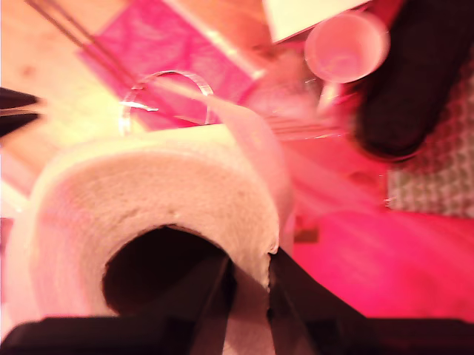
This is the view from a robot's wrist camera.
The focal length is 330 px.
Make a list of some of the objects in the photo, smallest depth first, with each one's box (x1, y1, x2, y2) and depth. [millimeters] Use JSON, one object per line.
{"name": "checkered cloth", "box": [388, 47, 474, 217], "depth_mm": 389}
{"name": "white paper sheet", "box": [263, 0, 368, 42], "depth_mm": 413}
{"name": "pink plastic cup", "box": [304, 10, 390, 106], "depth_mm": 425}
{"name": "pink napkin", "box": [80, 0, 253, 129], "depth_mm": 516}
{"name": "wooden chopsticks", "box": [24, 0, 137, 89], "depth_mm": 553}

